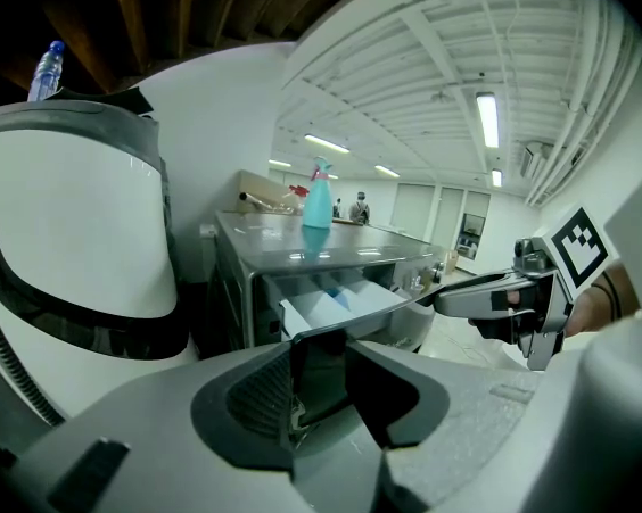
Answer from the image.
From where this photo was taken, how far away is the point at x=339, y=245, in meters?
0.281 meters.
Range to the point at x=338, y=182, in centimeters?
587.2 centimeters.
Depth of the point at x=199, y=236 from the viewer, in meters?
1.259 meters.
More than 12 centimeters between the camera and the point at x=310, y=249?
Yes.
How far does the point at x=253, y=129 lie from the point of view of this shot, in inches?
49.9 inches.
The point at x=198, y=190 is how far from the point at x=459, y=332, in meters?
3.158 meters.
